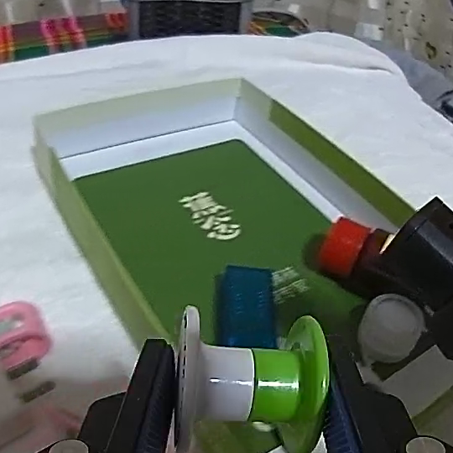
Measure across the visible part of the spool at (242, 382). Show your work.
True span ≈ 3.0 cm
Opposite edges: (177, 379), (327, 388)
Span in pixels = √((327 - 177)² + (388 - 379)²) = 150 px
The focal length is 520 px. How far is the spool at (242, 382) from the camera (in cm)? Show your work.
Depth = focal length · true span / span in pixels = 520 · 3.0 / 150 = 10.4 cm
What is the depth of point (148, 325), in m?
0.184
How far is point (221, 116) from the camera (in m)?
0.351
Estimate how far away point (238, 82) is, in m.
0.344
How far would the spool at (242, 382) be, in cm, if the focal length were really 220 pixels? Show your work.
Depth = focal length · true span / span in pixels = 220 · 3.0 / 150 = 4.4 cm
